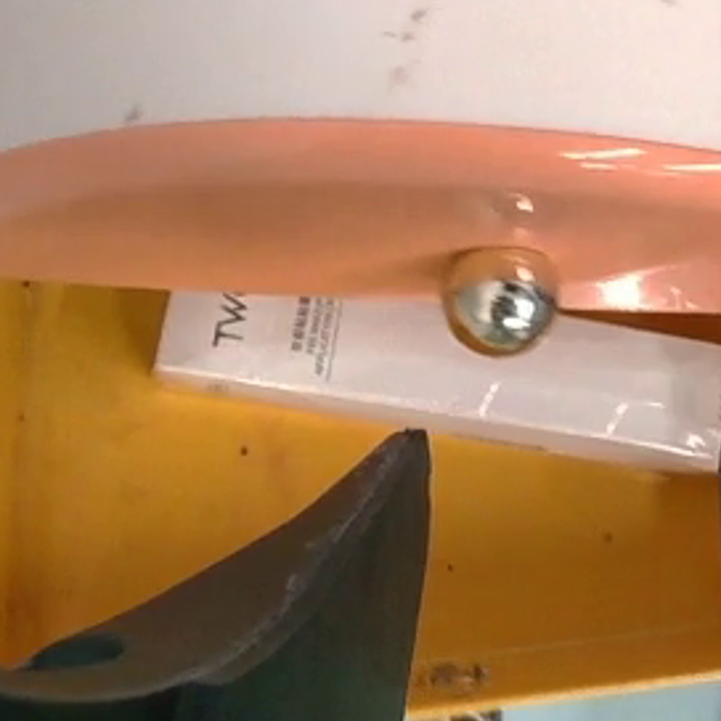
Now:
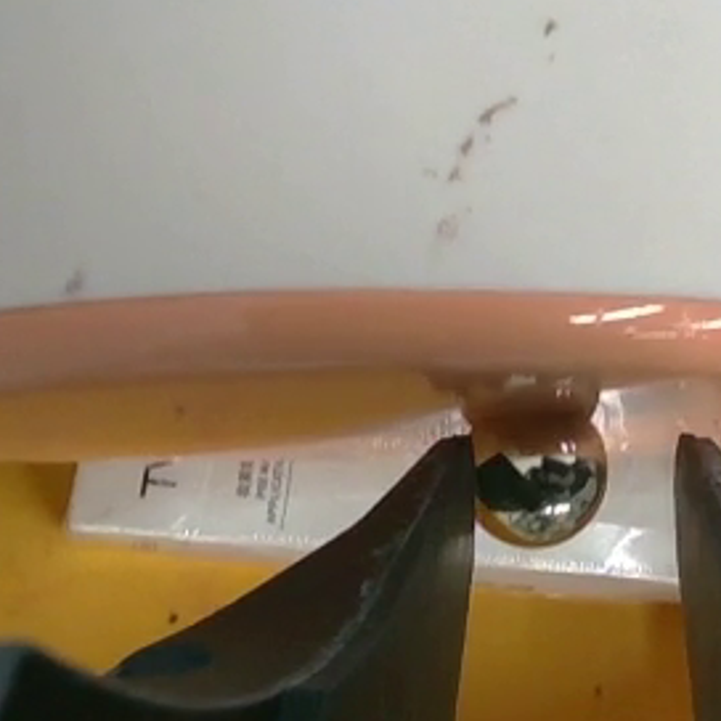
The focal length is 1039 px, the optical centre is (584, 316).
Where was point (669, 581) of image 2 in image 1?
[670, 429]
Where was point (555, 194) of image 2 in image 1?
[491, 55]
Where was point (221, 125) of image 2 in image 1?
[238, 9]
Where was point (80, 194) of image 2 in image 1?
[139, 63]
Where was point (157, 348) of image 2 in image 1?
[198, 175]
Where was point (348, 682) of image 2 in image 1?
on the gripper
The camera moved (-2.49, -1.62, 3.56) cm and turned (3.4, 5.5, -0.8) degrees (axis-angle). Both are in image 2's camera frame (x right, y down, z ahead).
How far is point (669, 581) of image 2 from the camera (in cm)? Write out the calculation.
In image 1: (670, 429)
Lens distortion: small
With the camera's turn undone = (670, 429) rotated by (-3.4, -5.5, 0.8) degrees = (568, 492)
Parallax in x = 568 − 669 = -101 px
Pixels from centre = 568 − 584 = -16 px
Depth = (focal length × move right − pixels from centre × move ahead) ÷ parallax = (1039 × (-2.49) − (-16) × 3.56) ÷ (-101) = (-2587.11 − (-56.96)) ÷ (-101) = -2530.15 ÷ (-101) = 25.1 cm
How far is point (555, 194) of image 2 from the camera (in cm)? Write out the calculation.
In image 1: (491, 55)
Lens distortion: small
With the camera's turn undone = (491, 55) rotated by (-3.4, -5.5, 0.8) degrees = (394, 115)
Parallax in x = 394 − 555 = -161 px
Pixels from centre = 394 − 584 = -190 px
Depth = (focal length × move right − pixels from centre × move ahead) ÷ parallax = (1039 × (-2.49) − (-190) × 3.56) ÷ (-161) = (-2587.11 − (-676.4)) ÷ (-161) = -1910.71 ÷ (-161) = 11.9 cm
